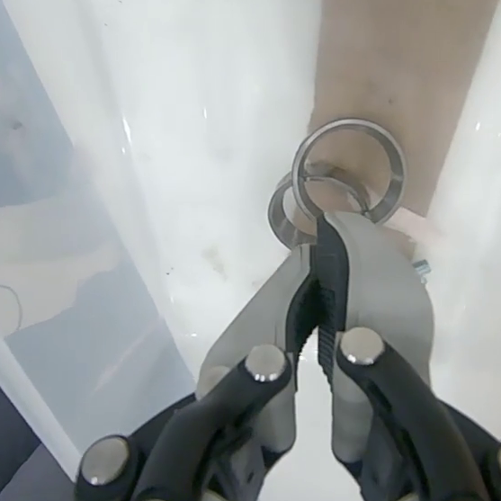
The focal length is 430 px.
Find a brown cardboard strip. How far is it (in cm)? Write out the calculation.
Location: (412, 13)
Edges: (320, 26), (480, 56)
Apparent size = √((480 - 320)² + (56 - 26)²) = 163 px
Physical size ≈ 6.0 cm
Distance = focal length × physical size / apparent size = 430 × 6.0 / 163 = 15.8 cm
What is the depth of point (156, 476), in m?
0.065
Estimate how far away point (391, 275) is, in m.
0.104
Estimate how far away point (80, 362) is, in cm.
20.4
